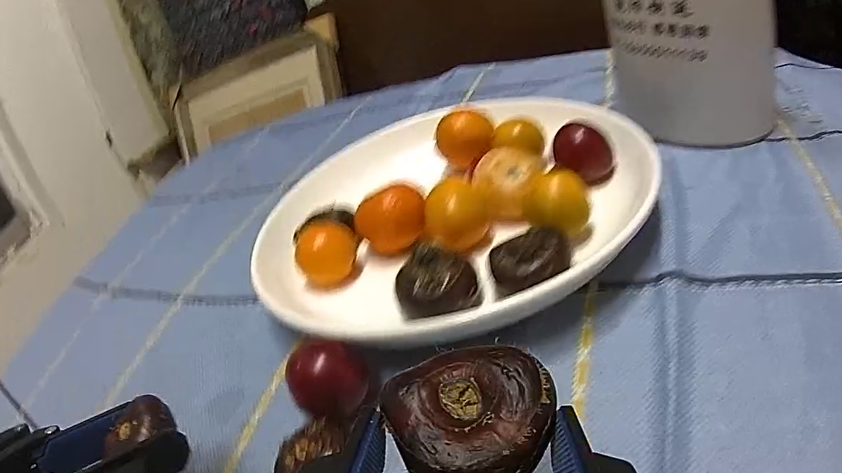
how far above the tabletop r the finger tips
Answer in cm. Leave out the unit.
5.4
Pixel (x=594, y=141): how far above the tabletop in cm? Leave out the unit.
3.6
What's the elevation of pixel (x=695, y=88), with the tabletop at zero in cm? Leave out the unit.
4.4
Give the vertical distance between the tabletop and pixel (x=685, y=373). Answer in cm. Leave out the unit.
0.0
